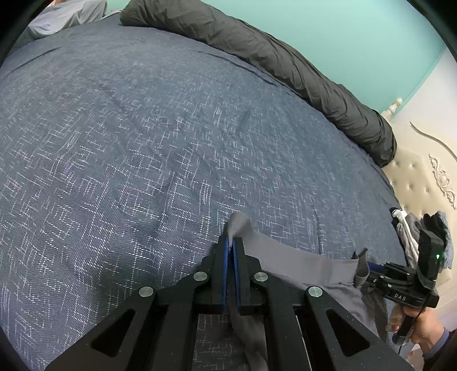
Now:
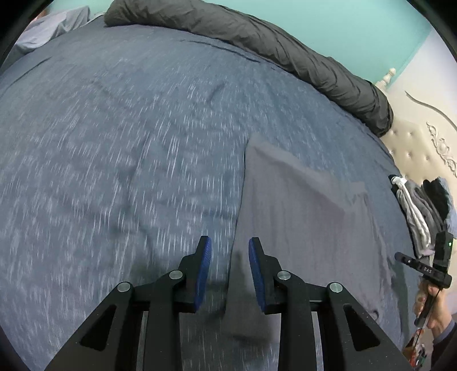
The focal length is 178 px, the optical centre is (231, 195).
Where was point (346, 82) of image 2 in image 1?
[355, 111]
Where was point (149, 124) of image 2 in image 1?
[174, 158]
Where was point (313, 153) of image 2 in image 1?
[334, 196]
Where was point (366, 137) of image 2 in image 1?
[370, 169]
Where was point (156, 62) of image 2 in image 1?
[175, 72]
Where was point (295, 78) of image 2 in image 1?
[307, 105]
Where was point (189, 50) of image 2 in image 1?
[208, 63]
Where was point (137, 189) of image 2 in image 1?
[165, 255]
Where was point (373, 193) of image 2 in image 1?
[378, 230]
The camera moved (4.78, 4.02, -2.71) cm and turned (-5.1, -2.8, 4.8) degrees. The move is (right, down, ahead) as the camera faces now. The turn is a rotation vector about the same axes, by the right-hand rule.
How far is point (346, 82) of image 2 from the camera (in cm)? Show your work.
In image 1: (355, 111)
Lens distortion: too large to triangulate
Estimated depth ≈ 68.0 cm
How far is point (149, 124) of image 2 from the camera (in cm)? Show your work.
In image 1: (174, 158)
Lens distortion: too large to triangulate
Estimated depth ≈ 18.2 cm
